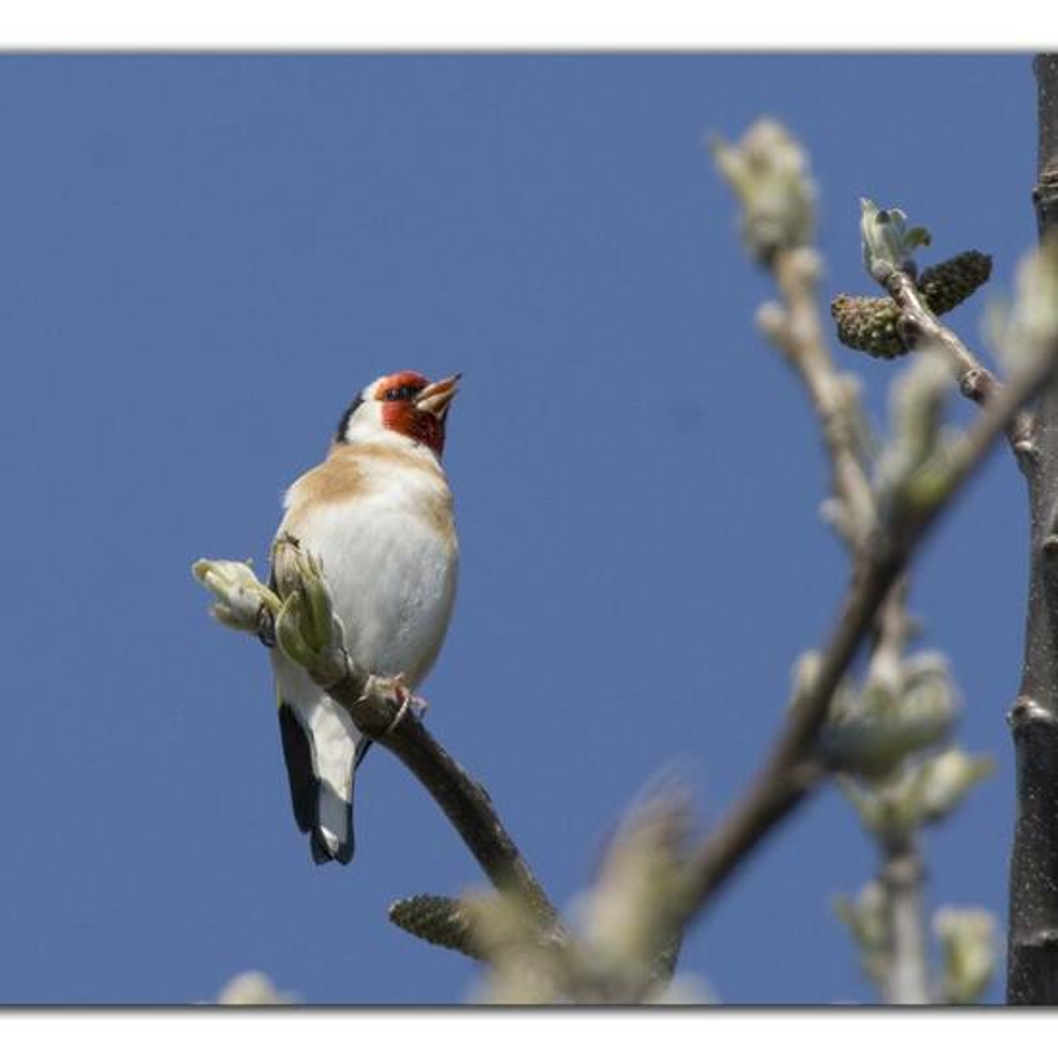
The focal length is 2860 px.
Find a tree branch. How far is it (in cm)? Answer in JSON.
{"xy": [368, 703], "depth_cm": 72.0}
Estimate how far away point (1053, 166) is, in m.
0.66
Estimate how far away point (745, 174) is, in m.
0.42
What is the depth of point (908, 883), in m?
0.44
